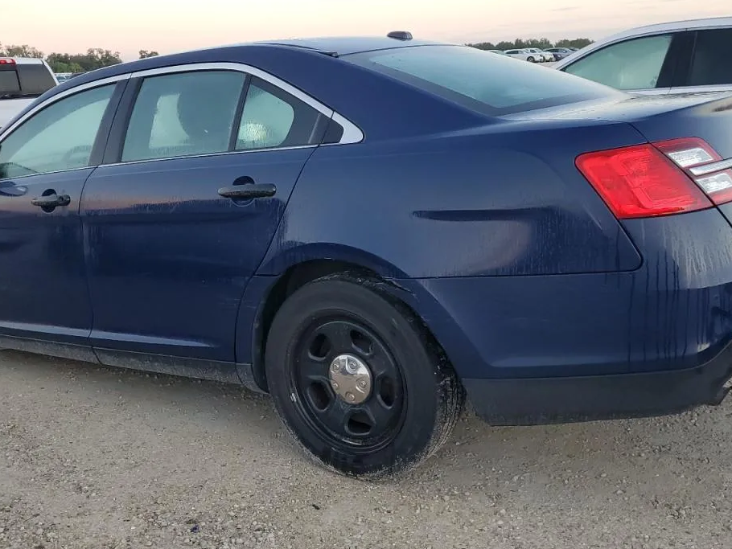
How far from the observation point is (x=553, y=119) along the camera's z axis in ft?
9.63

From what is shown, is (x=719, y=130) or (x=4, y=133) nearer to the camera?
(x=719, y=130)

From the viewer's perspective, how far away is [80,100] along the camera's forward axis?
4.22m

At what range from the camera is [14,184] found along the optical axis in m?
4.35

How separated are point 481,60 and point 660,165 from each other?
1.27 m

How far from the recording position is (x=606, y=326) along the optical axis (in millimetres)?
2759

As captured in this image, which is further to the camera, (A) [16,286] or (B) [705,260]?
(A) [16,286]

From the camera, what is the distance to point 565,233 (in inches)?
108

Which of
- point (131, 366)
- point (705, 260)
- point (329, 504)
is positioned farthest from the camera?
point (131, 366)

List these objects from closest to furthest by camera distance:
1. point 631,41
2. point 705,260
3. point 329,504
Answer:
point 705,260, point 329,504, point 631,41

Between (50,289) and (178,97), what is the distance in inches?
45.0

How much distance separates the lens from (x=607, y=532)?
292 centimetres

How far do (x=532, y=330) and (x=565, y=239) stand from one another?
0.31 m

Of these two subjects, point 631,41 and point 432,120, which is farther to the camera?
point 631,41

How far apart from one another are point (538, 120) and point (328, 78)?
0.83 metres

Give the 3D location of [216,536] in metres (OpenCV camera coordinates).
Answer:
(-0.50, 0.88, 2.98)

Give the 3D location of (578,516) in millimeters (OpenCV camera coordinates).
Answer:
(720, 820, 3045)

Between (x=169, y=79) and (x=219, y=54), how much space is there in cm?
30

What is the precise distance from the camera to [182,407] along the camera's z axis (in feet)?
13.7

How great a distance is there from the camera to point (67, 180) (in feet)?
13.4

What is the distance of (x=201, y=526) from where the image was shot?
10.0 ft

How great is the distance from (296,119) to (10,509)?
5.83ft

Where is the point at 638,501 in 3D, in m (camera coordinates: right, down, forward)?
(0.94, 0.79, 3.11)
